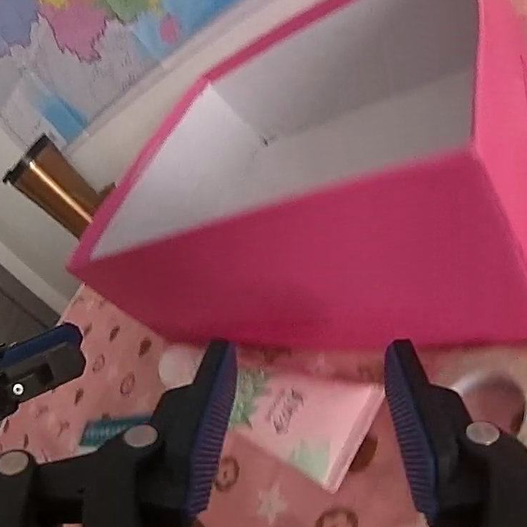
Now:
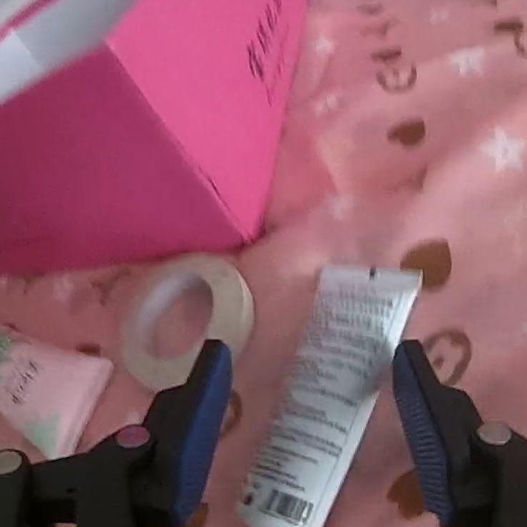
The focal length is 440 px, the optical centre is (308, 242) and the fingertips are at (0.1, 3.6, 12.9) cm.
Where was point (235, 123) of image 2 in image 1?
out of view
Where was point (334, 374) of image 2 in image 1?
out of view
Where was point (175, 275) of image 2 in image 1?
[474, 370]
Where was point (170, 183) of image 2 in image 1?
[493, 283]
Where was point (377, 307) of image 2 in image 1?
out of view
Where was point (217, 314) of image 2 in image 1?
out of view
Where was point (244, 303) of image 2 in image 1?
out of view
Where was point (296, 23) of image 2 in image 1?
out of view
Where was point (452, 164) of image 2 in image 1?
out of view
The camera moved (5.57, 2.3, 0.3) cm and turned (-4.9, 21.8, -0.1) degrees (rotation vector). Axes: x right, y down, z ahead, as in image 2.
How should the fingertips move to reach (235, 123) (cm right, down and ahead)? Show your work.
In image 1: out of view, so can't triangulate
Estimated depth ≈ 17.3 cm
Right of the camera ≈ -3.0 cm
Down from the camera ≈ -4.9 cm
Offset = (right, down, depth) - fingertips = (-3.0, -4.9, 17.3) - (0.1, 3.6, 12.9) = (-3.1, -8.5, 4.4) cm
Between the fingers? no
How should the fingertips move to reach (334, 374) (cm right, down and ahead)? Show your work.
In image 1: out of view, so can't triangulate
Estimated depth ≈ 12.2 cm
Right of the camera = (x - centre x) · depth / focal length = (334 - 308) · 12.2 / 440 = 0.7 cm
Down from the camera = (y - centre y) · depth / focal length = (374 - 242) · 12.2 / 440 = 3.7 cm
Offset = (right, down, depth) - fingertips = (0.7, 3.7, 12.2) - (0.1, 3.6, 12.9) = (0.6, 0.1, -0.7) cm
Between the fingers? yes
